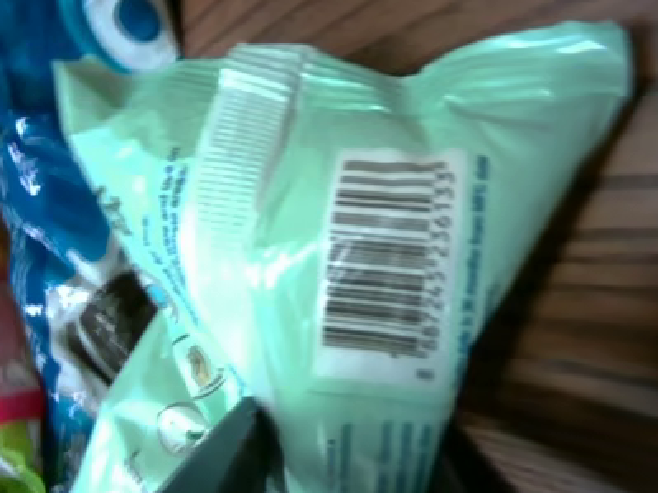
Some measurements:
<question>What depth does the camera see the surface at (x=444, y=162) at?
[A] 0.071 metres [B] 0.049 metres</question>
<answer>A</answer>
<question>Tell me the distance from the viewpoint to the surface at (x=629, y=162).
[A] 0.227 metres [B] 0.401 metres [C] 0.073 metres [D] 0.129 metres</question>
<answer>C</answer>
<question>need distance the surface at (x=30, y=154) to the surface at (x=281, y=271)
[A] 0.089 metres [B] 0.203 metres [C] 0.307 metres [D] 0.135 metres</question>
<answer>A</answer>
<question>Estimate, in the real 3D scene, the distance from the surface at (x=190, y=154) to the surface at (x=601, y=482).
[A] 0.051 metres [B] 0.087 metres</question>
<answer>B</answer>
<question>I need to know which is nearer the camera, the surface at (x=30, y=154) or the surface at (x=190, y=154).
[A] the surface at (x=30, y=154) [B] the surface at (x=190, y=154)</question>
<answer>B</answer>
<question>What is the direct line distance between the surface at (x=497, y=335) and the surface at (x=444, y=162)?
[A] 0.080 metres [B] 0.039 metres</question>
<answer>B</answer>
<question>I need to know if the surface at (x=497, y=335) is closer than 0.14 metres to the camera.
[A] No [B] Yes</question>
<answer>B</answer>
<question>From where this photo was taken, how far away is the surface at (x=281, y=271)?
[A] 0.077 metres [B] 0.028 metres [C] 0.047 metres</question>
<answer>A</answer>
